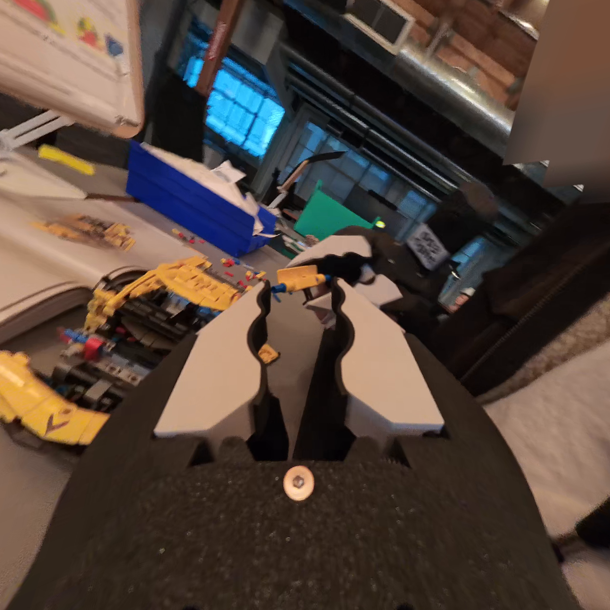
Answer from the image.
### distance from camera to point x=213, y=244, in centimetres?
~55.4 cm

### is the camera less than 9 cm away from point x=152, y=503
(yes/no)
Yes

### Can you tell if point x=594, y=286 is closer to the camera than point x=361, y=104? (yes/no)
Yes

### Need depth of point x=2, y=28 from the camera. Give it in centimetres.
~24.2 cm

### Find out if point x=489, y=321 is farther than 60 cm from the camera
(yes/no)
No

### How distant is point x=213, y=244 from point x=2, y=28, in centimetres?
~35.0 cm

